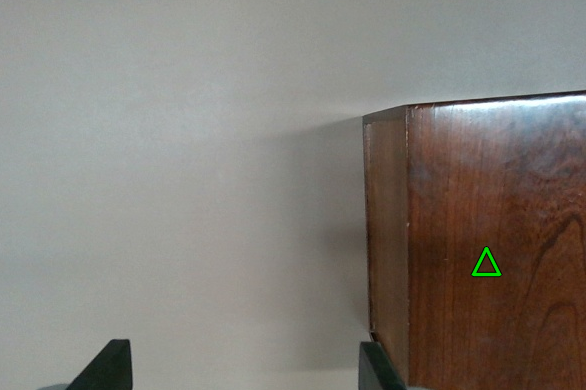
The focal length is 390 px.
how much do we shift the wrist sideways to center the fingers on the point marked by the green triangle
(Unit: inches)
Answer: right: 8.9 inches
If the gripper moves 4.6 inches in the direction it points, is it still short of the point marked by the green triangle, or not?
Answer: yep
